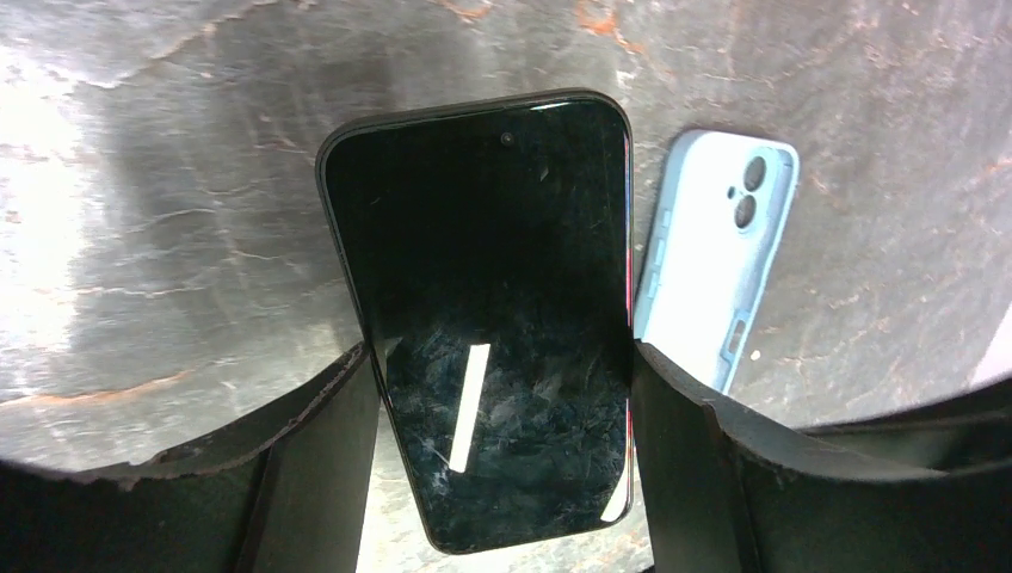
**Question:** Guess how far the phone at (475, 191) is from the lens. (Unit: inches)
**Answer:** 4.8 inches

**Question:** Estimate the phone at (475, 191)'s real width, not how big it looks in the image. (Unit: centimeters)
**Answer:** 7.0 centimeters

